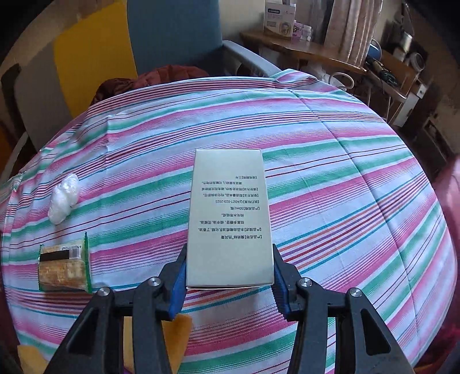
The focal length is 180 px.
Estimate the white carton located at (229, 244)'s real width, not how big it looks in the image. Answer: My estimate is 4.9 centimeters.
